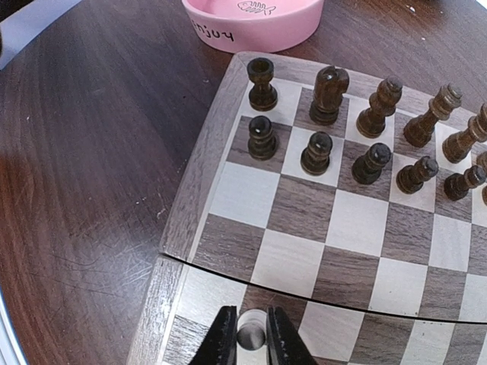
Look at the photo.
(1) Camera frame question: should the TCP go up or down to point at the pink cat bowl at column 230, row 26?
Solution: Up.
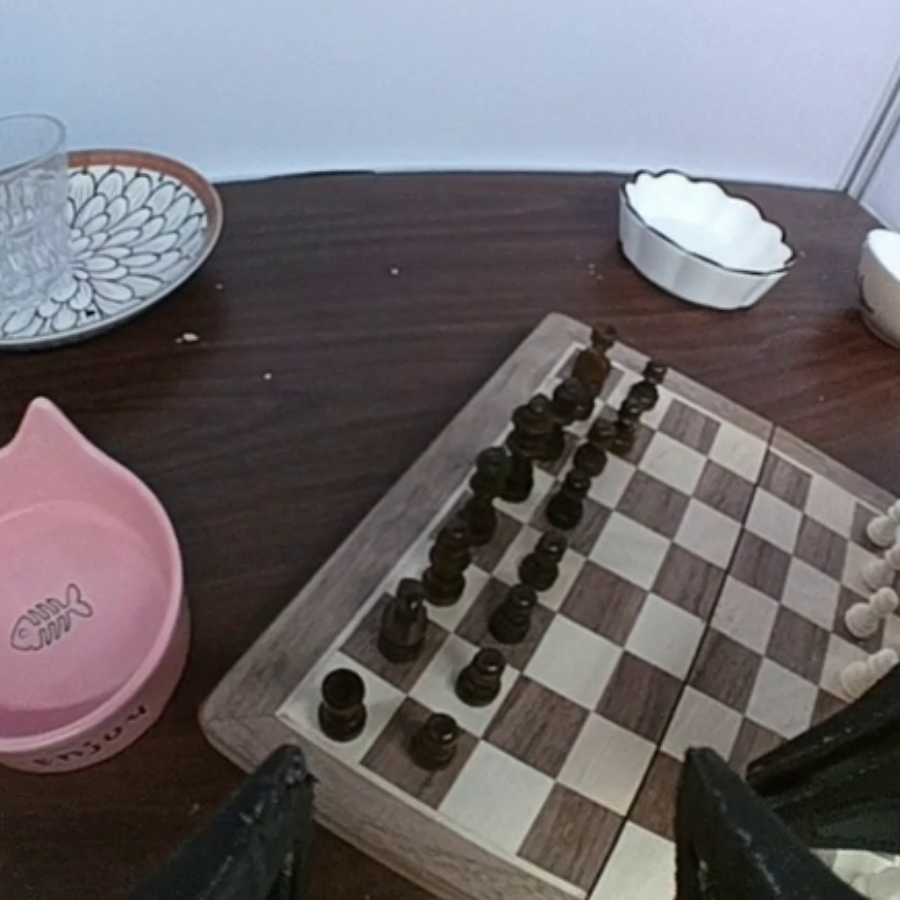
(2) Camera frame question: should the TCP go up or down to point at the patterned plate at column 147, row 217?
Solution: Up.
